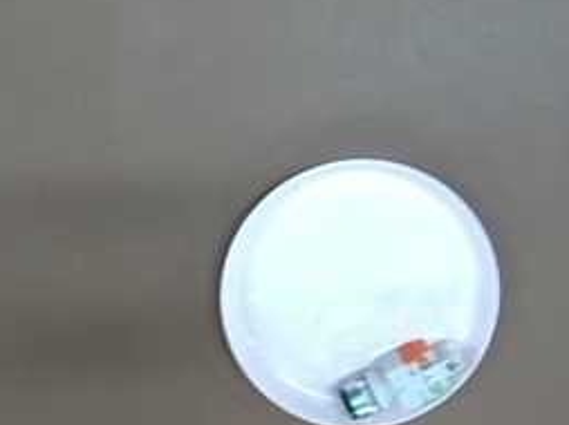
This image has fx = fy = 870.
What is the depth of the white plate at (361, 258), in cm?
58.5
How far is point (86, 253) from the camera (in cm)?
59.4
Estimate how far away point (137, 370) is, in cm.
60.6
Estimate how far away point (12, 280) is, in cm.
59.9
